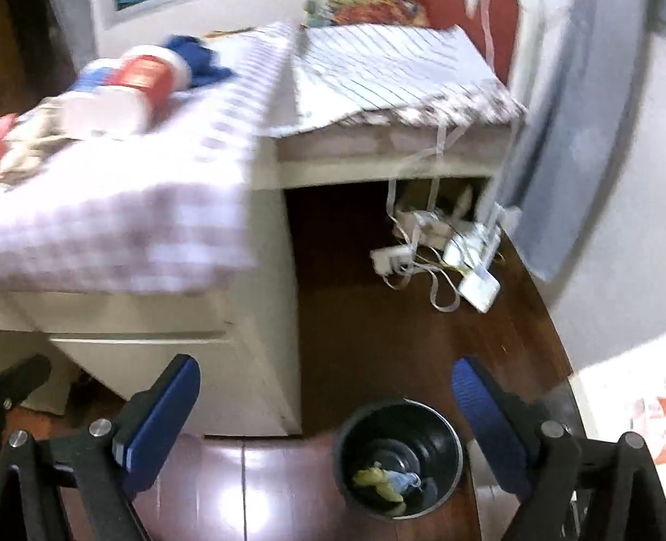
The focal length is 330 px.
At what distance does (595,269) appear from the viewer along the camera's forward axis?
2.134 ft

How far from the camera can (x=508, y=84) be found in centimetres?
81.0

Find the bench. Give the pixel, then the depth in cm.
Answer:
(115, 315), 28.4 cm

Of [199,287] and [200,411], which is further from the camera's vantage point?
[200,411]

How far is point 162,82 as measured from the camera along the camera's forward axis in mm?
227

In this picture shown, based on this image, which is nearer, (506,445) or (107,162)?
(506,445)

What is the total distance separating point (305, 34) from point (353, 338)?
139.8 cm

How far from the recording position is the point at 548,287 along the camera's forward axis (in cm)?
87.5

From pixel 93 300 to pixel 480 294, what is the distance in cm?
102.1

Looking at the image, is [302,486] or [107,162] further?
[302,486]

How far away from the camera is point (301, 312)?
3.323 feet

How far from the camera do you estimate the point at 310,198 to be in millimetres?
1367

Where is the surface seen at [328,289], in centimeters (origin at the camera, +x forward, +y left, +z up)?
(106.5, 1.5, -6.3)

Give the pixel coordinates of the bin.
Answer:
(399, 461)

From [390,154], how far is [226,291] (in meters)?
0.782

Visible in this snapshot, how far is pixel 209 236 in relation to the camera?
20.1cm

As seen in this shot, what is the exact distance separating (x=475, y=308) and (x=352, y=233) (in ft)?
1.724

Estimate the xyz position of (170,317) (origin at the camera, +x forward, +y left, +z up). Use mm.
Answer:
(296, 160, -47)

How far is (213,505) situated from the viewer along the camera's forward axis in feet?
2.083
